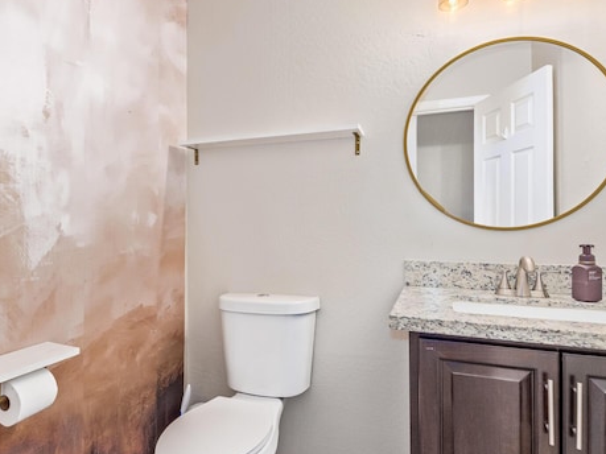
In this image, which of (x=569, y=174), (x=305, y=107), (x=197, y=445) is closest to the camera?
(x=197, y=445)

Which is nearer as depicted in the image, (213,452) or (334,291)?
(213,452)

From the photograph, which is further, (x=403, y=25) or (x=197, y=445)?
(x=403, y=25)

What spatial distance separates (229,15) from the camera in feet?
6.40

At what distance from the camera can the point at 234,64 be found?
1.95 m

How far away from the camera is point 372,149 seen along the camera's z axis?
174cm

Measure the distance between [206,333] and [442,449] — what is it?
1.22 metres

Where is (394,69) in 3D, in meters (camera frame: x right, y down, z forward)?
(0.39, -0.69, 1.71)

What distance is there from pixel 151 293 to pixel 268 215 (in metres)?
0.66

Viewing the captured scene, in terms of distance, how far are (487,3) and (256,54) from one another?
102 cm

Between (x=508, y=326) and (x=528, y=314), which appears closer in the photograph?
(x=508, y=326)

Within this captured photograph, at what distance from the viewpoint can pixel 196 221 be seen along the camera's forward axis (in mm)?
2000

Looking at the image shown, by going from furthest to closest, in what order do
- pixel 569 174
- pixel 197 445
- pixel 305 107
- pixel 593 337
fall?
pixel 305 107
pixel 569 174
pixel 197 445
pixel 593 337

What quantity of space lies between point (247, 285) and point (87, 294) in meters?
0.74

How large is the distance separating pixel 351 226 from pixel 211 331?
903 millimetres

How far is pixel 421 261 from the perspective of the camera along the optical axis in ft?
5.49

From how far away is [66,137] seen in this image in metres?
1.31

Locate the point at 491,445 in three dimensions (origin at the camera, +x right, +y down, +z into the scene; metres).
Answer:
(0.53, 0.61, 1.15)

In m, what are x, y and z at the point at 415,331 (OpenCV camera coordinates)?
(0.33, 0.31, 1.20)

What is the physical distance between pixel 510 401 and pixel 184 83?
1.92 metres

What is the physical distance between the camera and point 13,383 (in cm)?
102

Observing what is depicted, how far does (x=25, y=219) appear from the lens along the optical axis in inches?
46.3

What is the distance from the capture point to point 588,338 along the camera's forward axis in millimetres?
1069
